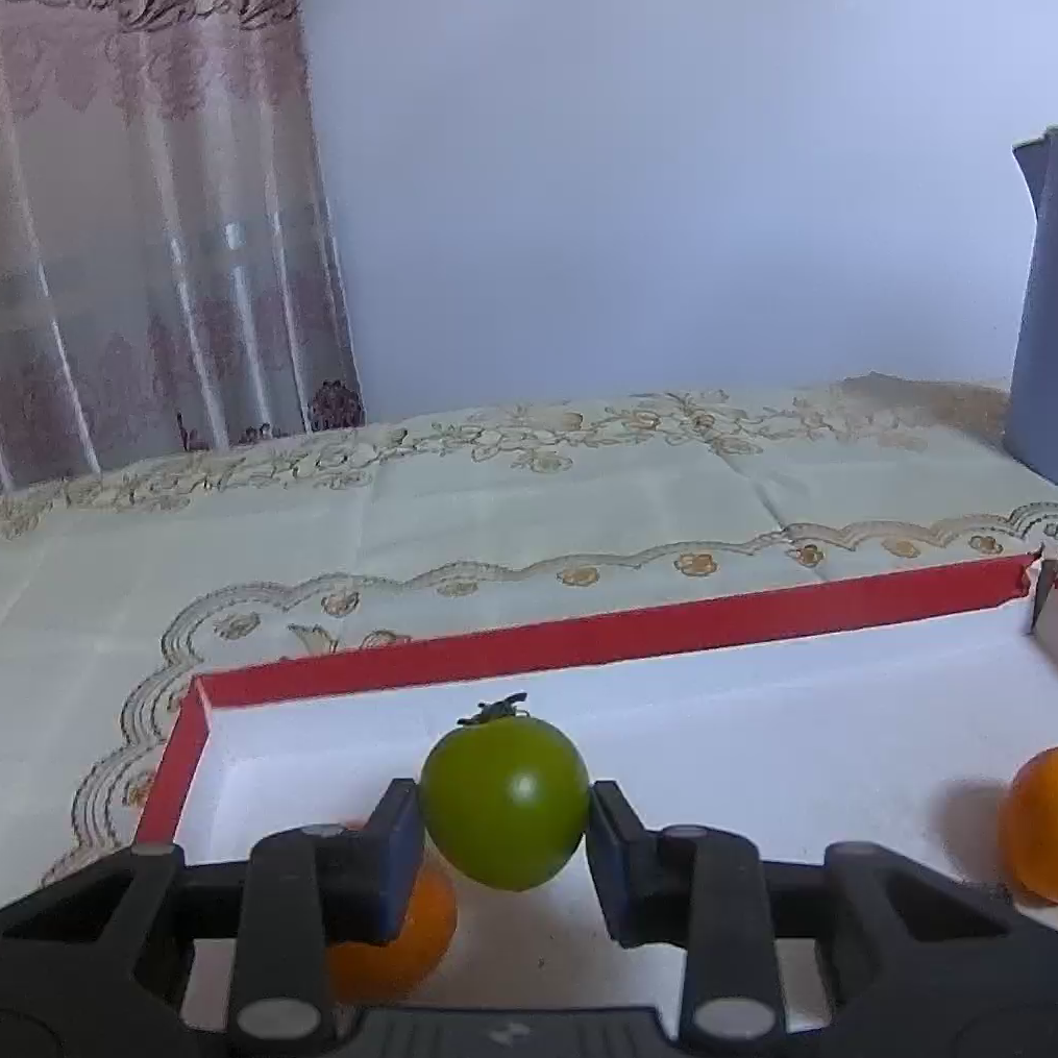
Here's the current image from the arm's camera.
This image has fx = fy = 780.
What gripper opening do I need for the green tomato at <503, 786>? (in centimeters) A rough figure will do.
3 centimeters.
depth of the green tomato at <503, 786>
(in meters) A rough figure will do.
0.13 meters.
